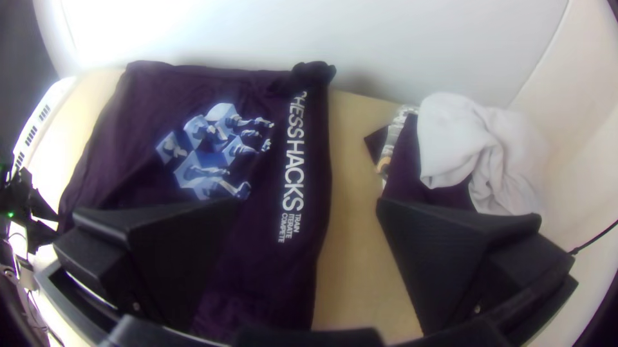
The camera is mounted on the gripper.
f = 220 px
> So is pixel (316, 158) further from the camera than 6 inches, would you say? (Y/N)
Y.
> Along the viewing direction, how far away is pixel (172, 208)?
The estimated depth of pixel (172, 208) from the camera is 2.4 inches.
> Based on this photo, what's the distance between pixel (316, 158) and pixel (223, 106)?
The distance separating pixel (316, 158) and pixel (223, 106) is roughly 8.3 inches.
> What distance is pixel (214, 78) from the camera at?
The camera sees pixel (214, 78) at a depth of 17.8 inches.
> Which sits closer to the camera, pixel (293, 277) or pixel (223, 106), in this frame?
Of pixel (293, 277) and pixel (223, 106), nearest the camera position is pixel (293, 277).
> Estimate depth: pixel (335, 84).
Along the camera's viewing axis, pixel (335, 84) is 23.0 inches out.
